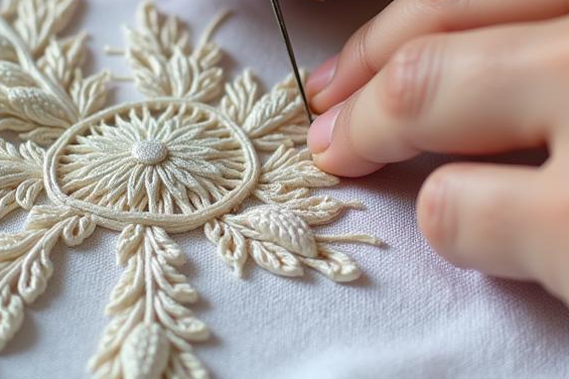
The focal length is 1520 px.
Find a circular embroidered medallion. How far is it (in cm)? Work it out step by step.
Location: (152, 164)
Edges: (44, 168), (255, 162)
Span in pixels = √((255 - 44)² + (168 - 162)²) = 211 px
Real span ≈ 3.3 cm
Distance = focal length × real span / span in pixels = 1520 × 3.3 / 211 = 23.8 cm
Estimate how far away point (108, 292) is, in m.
0.221
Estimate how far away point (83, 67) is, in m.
0.256
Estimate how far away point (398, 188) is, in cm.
23.7
